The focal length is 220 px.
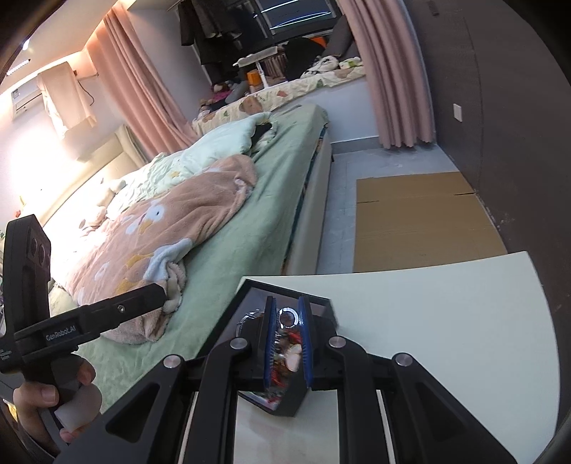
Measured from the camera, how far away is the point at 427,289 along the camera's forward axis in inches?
8.43

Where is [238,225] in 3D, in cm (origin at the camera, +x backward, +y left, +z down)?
(-47.6, 10.2, -4.3)

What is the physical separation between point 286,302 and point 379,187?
1.11 m

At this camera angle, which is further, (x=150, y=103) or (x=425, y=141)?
(x=150, y=103)

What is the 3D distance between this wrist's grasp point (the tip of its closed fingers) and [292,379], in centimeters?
7.6

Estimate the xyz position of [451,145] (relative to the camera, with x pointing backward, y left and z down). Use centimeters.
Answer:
(-97.3, -105.0, -62.5)

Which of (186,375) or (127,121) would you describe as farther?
(127,121)

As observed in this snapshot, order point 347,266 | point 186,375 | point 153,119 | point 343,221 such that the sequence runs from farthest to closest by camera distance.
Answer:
point 153,119
point 343,221
point 347,266
point 186,375

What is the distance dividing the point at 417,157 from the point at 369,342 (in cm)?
146.8

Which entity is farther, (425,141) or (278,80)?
(278,80)

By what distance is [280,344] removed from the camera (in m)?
0.20

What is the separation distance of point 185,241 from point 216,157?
1.482ft

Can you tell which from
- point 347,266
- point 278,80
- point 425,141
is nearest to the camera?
point 347,266

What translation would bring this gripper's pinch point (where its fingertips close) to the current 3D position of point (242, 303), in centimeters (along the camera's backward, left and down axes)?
(-11.6, 5.0, 3.2)

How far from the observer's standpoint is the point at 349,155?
5.015ft

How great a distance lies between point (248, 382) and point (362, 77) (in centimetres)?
169.0

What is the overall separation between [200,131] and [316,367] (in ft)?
6.94

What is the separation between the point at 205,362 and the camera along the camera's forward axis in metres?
0.07

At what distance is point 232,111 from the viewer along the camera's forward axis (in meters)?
1.52

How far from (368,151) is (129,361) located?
177.7 centimetres

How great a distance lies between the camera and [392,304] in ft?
0.73

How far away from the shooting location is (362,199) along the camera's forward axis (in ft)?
3.62

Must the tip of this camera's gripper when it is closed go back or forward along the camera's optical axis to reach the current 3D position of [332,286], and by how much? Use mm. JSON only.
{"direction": "forward", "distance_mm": 144}

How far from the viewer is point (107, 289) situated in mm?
333

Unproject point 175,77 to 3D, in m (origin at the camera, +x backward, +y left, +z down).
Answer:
(-1.495, 1.092, -1.663)

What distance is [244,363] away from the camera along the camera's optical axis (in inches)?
2.82

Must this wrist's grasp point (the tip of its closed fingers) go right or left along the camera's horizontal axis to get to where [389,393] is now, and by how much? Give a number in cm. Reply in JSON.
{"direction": "right", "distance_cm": 3.6}
